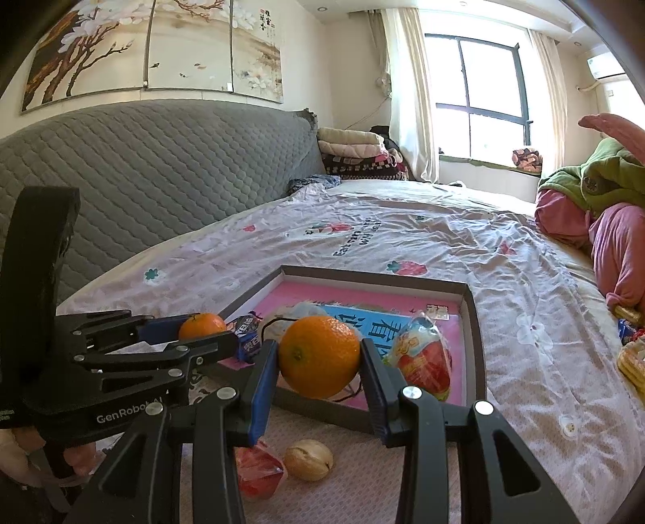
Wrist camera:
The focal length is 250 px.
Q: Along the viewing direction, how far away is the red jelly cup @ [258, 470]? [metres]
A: 0.111
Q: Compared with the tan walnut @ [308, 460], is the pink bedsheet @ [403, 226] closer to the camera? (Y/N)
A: N
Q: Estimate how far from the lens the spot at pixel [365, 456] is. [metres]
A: 0.153
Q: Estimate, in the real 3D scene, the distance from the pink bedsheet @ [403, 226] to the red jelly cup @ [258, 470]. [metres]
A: 0.638
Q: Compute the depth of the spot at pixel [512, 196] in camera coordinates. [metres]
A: 2.027
